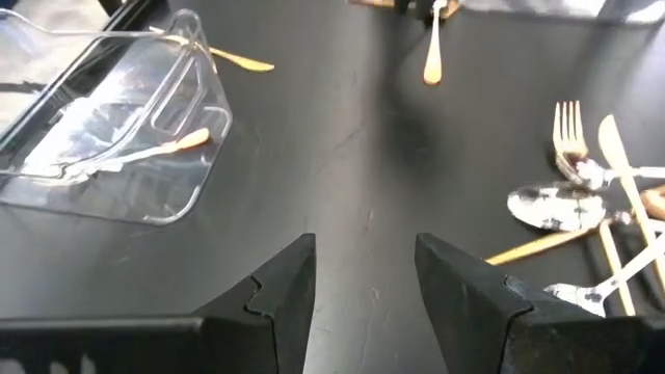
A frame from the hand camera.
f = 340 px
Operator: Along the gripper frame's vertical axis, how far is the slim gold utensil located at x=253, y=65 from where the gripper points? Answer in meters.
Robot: up: 0.058 meters
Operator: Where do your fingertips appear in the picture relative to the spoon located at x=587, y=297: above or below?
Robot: above
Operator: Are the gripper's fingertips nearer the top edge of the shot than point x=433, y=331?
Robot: yes
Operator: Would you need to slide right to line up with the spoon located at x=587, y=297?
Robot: yes
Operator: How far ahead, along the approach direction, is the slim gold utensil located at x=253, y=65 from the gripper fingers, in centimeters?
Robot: 33.2 centimeters
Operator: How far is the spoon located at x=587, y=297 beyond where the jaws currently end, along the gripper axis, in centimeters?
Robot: 8.7 centimeters
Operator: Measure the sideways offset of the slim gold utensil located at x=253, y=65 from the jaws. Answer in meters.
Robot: left: 0.111 meters
